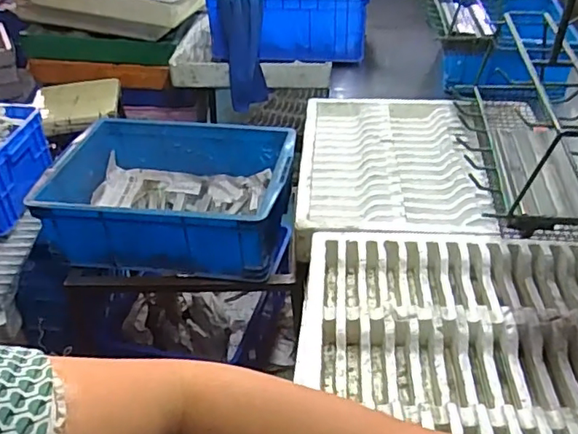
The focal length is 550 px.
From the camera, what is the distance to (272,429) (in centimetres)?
28.2

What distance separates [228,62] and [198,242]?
34.64 inches

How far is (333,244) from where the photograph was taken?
0.951 metres

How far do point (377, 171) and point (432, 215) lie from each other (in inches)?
6.44

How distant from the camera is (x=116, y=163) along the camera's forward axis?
1.334 metres

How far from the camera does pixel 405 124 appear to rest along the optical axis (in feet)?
4.265

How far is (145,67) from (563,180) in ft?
5.132

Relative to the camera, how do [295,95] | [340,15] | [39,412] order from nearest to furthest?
[39,412]
[340,15]
[295,95]

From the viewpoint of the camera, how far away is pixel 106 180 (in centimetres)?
130.2

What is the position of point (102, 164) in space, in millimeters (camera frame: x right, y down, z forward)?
(-451, -126, 1323)

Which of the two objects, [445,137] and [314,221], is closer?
[314,221]

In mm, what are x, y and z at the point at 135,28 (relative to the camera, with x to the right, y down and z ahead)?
(-517, -635, 1840)

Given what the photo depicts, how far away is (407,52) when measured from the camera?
1.988m

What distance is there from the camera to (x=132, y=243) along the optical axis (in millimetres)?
1073

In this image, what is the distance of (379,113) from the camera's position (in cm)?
133.3

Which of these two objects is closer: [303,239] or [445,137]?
[303,239]

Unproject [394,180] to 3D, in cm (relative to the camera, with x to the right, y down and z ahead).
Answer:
(20.8, -7.3, 108.3)

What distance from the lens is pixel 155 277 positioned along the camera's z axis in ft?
3.670

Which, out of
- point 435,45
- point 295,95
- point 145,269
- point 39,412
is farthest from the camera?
point 295,95

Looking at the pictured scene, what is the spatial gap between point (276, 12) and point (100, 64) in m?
0.651

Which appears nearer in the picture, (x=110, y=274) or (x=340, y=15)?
(x=110, y=274)

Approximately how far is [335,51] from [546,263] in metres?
1.051

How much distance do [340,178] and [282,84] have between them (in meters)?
0.739
